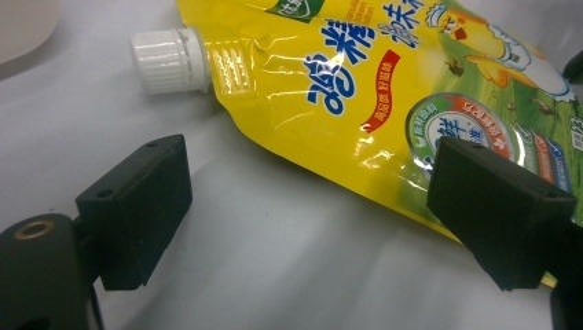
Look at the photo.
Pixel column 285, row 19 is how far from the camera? 4.8 in or so.
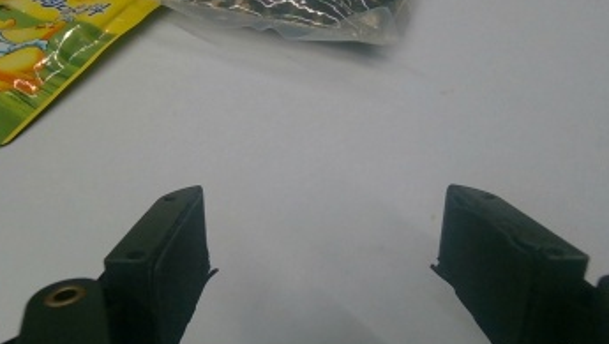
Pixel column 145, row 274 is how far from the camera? 2.5 in or so.
